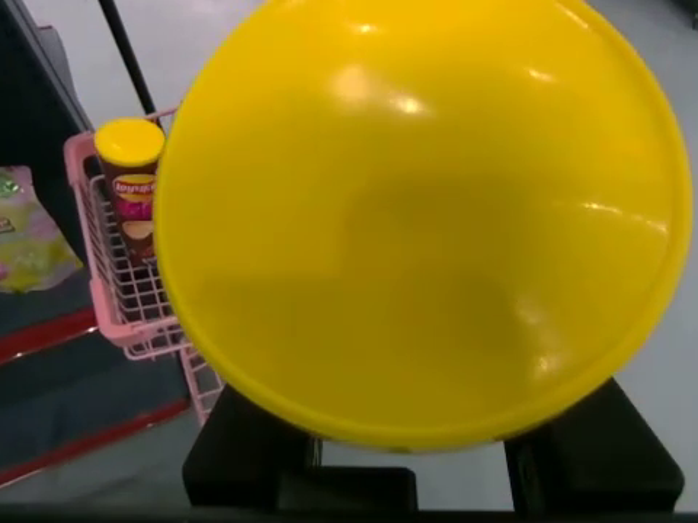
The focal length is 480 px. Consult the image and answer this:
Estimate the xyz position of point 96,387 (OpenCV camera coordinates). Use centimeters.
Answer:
(-55.5, 27.8, 106.1)

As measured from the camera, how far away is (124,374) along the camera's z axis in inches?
42.41

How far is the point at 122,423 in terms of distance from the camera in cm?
103.7

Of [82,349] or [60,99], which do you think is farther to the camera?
[82,349]

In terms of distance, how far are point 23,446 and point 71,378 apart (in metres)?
0.153

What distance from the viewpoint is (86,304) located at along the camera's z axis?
738 millimetres

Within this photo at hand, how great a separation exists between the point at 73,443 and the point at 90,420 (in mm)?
53

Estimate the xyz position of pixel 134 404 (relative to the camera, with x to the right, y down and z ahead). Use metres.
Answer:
(-0.469, 0.315, 1.052)

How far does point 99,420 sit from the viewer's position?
1.032 metres

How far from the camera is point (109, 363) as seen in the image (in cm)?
108.5

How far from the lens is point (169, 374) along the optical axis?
1.088 m

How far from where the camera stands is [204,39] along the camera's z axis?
6.027 ft

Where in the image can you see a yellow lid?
(426, 218)

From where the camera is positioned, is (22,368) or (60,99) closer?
(60,99)

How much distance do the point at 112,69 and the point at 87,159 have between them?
1.226 metres

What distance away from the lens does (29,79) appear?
713mm

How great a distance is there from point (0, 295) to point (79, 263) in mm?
116
